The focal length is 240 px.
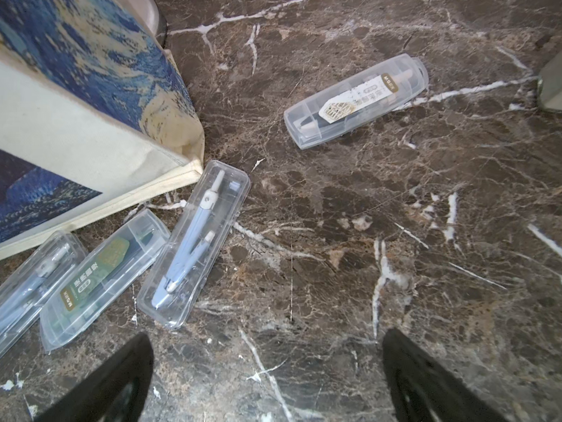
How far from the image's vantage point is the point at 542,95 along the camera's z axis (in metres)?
0.216

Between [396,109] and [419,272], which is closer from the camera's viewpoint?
[419,272]

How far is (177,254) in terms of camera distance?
206 mm

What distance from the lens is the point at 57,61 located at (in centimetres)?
10.6

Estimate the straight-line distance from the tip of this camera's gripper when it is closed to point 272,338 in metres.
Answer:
0.106

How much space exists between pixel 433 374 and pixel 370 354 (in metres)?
0.126

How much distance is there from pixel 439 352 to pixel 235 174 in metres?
0.206

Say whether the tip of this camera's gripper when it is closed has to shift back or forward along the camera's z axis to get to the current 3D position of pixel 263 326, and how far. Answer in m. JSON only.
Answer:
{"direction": "forward", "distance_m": 0.099}

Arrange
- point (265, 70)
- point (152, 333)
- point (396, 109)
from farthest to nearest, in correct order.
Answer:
point (265, 70) > point (396, 109) > point (152, 333)

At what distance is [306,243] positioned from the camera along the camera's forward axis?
209 millimetres

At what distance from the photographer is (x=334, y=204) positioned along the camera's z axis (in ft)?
0.709

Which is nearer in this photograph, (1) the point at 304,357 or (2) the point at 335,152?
(1) the point at 304,357

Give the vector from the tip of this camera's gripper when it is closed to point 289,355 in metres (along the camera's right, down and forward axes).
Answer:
(0.012, 0.055, 0.092)

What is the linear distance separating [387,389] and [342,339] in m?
0.041

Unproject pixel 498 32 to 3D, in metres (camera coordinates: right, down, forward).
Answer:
(0.214, -0.165, 0.246)

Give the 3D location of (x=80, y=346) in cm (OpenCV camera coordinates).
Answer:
(-18.3, 11.5, 20.3)

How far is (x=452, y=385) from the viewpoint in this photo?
6.8cm

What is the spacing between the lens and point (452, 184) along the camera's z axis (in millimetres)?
211

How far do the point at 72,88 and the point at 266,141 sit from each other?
157 millimetres

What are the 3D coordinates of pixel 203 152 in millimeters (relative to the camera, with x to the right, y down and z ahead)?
(-80, -56, 238)

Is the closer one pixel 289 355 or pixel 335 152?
pixel 289 355

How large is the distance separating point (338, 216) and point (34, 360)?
303mm

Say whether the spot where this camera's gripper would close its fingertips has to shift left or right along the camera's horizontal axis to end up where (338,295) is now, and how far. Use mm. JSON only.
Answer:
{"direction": "right", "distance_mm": 52}

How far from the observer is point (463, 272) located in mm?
192

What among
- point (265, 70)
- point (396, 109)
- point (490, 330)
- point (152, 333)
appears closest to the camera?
point (490, 330)

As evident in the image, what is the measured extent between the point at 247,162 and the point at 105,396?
0.196 m

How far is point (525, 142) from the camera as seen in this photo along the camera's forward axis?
0.703 feet
